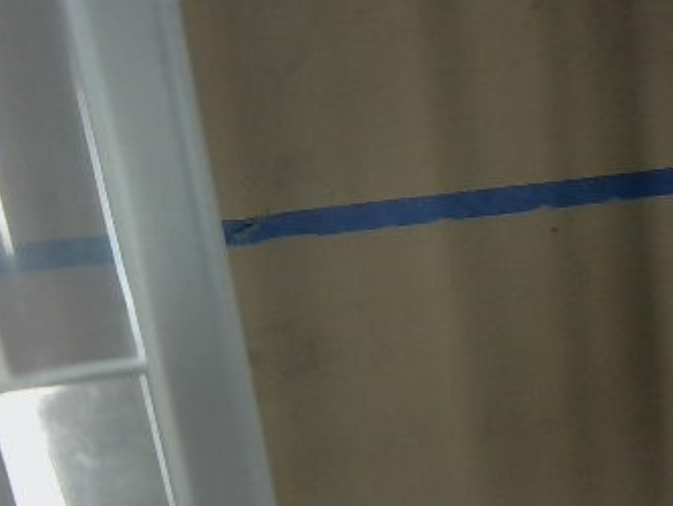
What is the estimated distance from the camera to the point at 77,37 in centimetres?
30.7

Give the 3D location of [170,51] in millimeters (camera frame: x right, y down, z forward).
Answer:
(-54, -66, 309)

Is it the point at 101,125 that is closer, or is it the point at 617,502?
the point at 101,125

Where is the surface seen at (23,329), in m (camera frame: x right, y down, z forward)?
(-0.109, 0.026, 0.337)

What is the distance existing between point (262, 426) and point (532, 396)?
0.331ft

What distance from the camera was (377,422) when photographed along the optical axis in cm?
35.2

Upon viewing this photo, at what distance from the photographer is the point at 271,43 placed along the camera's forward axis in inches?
12.18

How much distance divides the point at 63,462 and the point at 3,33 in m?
0.15

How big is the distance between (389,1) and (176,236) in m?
0.11

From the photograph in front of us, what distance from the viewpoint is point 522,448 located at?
357 millimetres

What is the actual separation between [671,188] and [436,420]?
0.12 m

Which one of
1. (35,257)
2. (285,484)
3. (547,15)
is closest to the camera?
(547,15)

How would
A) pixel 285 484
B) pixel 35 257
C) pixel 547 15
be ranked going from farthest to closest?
1. pixel 285 484
2. pixel 35 257
3. pixel 547 15

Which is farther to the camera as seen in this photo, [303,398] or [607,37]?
[303,398]

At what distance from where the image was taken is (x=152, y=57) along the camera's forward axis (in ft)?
1.02

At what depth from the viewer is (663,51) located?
31.1cm

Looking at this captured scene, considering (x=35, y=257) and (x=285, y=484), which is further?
(x=285, y=484)

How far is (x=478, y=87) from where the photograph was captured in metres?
0.32

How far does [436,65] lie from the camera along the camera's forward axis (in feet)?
1.02

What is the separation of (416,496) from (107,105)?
0.602 ft

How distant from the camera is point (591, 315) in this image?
1.117 feet

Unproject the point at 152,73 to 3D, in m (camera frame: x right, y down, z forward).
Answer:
(-0.061, -0.059, 0.311)

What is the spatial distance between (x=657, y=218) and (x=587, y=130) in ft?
0.14
